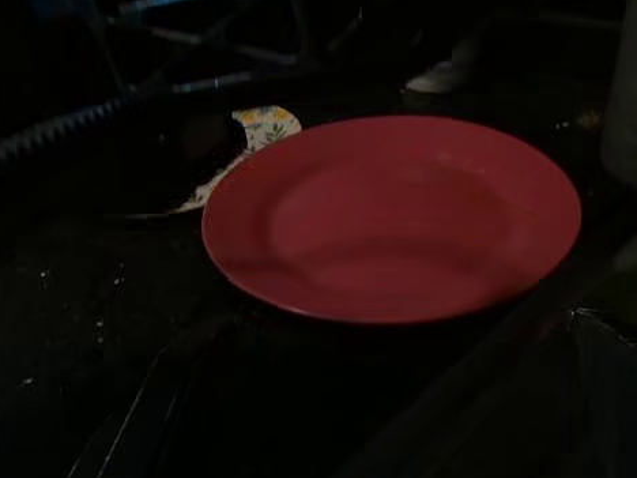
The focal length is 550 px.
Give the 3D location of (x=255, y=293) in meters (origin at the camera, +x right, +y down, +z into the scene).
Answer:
(-0.030, 0.026, 0.261)

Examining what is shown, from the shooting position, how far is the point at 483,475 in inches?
7.94

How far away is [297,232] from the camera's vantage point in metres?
0.32

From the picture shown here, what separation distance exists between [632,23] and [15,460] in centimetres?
35.6

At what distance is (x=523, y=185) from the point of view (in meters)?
0.33

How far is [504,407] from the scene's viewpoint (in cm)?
22.0

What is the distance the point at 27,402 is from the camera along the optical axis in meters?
0.23

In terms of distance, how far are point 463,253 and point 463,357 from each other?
7.3 cm

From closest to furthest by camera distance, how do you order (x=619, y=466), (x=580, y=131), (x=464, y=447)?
(x=619, y=466)
(x=464, y=447)
(x=580, y=131)

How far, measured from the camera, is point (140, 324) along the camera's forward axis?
10.43 inches

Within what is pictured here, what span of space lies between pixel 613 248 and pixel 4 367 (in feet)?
1.00

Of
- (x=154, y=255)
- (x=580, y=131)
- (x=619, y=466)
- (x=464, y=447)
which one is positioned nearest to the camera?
(x=619, y=466)

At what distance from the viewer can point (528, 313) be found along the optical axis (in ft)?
0.82

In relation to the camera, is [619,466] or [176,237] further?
[176,237]

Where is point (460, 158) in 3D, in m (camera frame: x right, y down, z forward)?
(0.097, -0.055, 0.367)

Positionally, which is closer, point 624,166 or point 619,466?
point 619,466

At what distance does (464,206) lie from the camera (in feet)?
1.07

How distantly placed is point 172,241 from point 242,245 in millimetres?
49

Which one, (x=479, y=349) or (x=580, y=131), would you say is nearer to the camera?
(x=479, y=349)

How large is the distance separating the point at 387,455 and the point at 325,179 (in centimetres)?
20.6

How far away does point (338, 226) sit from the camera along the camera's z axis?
317 mm

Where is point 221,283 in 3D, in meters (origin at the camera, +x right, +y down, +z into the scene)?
(-0.050, 0.023, 0.285)

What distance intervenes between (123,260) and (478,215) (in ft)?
0.67
